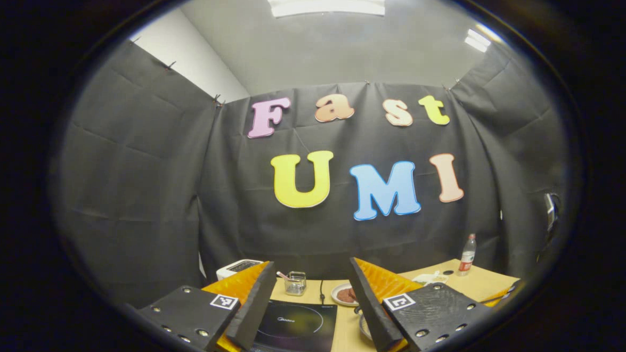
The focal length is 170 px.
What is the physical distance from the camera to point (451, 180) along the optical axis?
76.1 cm

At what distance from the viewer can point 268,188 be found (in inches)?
36.12

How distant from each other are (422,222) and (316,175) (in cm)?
65.7

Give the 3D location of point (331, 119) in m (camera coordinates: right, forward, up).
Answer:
(0.115, 0.995, 0.400)

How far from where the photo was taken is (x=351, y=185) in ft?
2.849

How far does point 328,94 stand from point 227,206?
3.500ft

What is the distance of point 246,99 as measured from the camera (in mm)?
1166

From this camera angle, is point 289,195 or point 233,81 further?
point 233,81

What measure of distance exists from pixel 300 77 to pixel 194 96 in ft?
5.494

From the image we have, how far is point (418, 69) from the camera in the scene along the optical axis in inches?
63.72

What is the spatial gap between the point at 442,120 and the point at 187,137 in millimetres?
1769

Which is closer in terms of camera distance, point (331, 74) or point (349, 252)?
point (349, 252)

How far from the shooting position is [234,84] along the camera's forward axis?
1.923 meters

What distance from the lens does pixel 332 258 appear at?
2.541 ft

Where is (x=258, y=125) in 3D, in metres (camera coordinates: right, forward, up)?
(-0.367, 1.055, 0.381)

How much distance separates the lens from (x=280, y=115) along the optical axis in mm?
1052

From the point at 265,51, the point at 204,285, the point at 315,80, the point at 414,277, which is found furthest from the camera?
the point at 315,80
